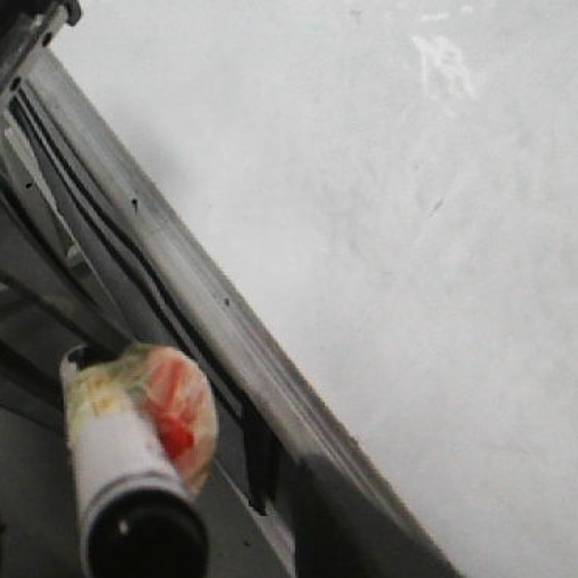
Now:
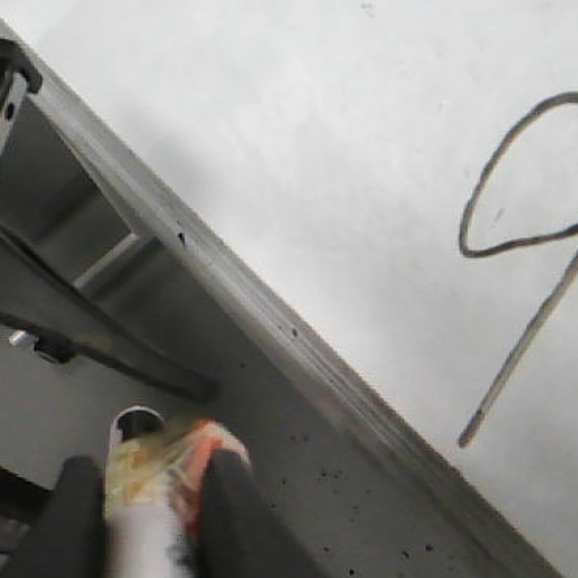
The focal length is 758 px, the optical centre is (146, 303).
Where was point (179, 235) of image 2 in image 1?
[133, 201]
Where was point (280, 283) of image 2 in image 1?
[222, 255]
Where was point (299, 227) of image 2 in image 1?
[252, 204]
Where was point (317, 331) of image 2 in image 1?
[249, 303]
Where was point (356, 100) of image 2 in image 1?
[330, 92]
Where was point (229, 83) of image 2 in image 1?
[214, 64]
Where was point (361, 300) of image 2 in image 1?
[297, 276]
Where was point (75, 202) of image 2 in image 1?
out of view
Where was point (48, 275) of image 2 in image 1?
moved
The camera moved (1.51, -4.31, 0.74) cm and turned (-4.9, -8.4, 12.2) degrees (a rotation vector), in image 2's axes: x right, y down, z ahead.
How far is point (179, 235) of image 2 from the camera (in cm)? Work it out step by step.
In image 1: (133, 201)
Lens distortion: small
Corrected for the turn = (133, 201) rotated by (4.9, 8.4, -12.2) degrees = (216, 127)
Shift in y = 127 - 235 = -108 px
Pixels from centre = 127 - 303 = -176 px
Depth = (focal length * move down - pixels from centre * move ahead) / shift = (758 * (-4.31) - (-176) * 0.74) / (-108) = (-3266.98 - (-130.24)) / (-108) = -3136.74 / (-108) = 29.0 cm
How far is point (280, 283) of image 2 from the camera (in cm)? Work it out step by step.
In image 1: (222, 255)
Lens distortion: small
Corrected for the turn = (222, 255) rotated by (4.9, 8.4, -12.2) degrees = (318, 160)
Shift in y = 160 - 283 = -123 px
Pixels from centre = 160 - 303 = -143 px
Depth = (focal length * move down - pixels from centre * move ahead) / shift = (758 * (-4.31) - (-143) * 0.74) / (-123) = (-3266.98 - (-105.82)) / (-123) = -3161.16 / (-123) = 25.7 cm
